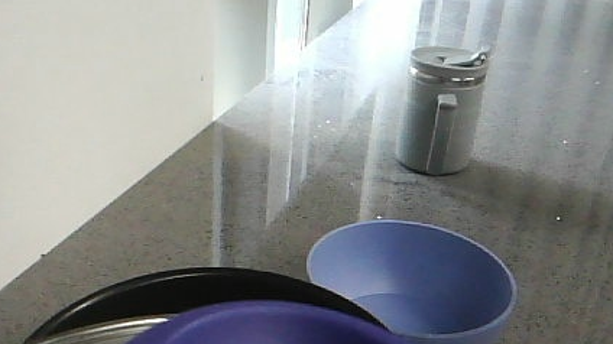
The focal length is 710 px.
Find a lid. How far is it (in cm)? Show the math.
Pixel: (446, 62)
Endpoints: (412, 63), (487, 63)
Size in the image = 487 - 412 = 75 px
True size ~ 8.0 cm
Depth = focal length * true size / size in the image = 710 * 8.0 / 75 = 75.7 cm
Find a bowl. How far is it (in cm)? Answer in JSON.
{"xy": [433, 284], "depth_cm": 57.0}
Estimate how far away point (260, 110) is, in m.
0.942
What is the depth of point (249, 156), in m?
0.810
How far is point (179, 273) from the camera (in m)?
0.358
